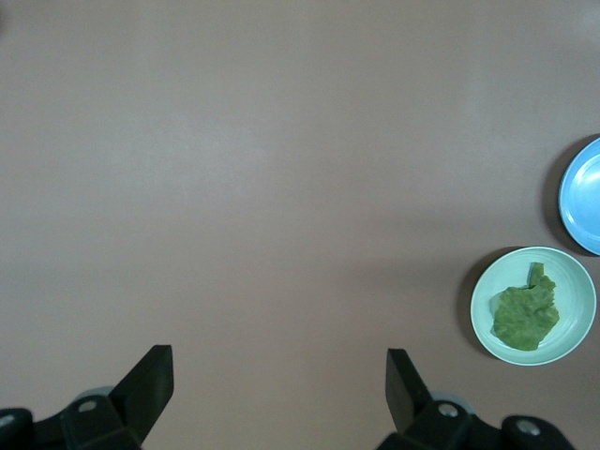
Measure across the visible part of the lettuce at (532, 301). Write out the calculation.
Actual size ≈ 12.3 cm
Edges: (503, 340), (550, 280)
Apparent size = √((550 − 503)² + (340 − 280)²) = 76 px
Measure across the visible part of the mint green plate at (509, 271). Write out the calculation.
Actual size ≈ 19.5 cm
Edges: (533, 247), (533, 365)
Apparent size = 365 − 247 = 118 px
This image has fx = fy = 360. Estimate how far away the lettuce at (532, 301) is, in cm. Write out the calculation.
Distance = focal length × actual size ÷ apparent size = 360 × 12.3 ÷ 76 = 58.3 cm
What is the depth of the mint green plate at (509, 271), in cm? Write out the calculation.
Distance = focal length × actual size ÷ apparent size = 360 × 19.5 ÷ 118 = 59.5 cm
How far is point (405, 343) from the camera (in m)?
0.613
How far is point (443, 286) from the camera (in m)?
0.600
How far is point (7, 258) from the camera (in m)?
0.610
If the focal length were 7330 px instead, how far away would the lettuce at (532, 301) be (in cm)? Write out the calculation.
Distance = focal length × actual size ÷ apparent size = 7330 × 12.3 ÷ 76 = 1186.3 cm
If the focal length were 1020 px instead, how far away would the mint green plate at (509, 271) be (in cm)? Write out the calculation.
Distance = focal length × actual size ÷ apparent size = 1020 × 19.5 ÷ 118 = 168.6 cm
